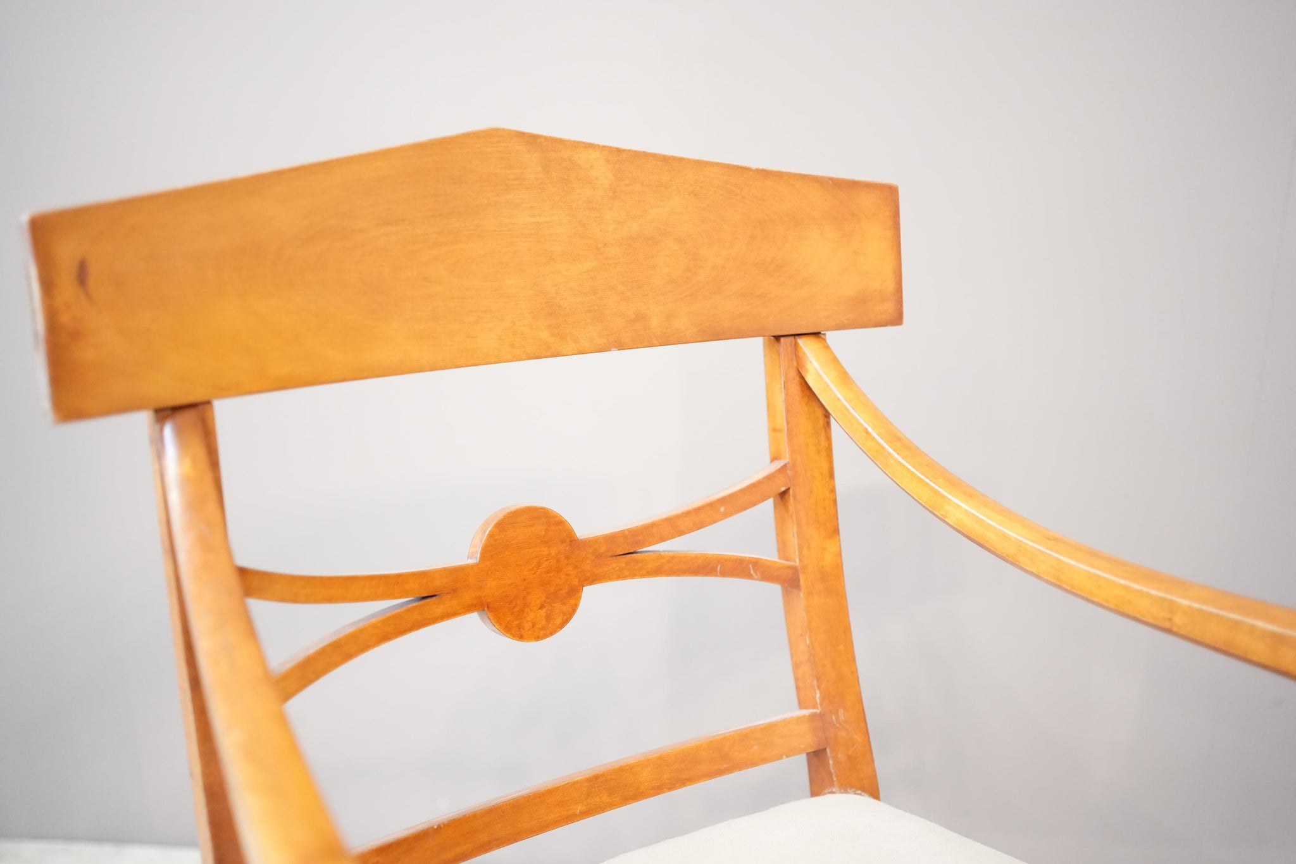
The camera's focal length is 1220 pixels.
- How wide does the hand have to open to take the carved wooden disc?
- Maybe 8.0 cm.
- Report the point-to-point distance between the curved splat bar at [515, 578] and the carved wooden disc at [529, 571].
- About 1.0 cm apart.
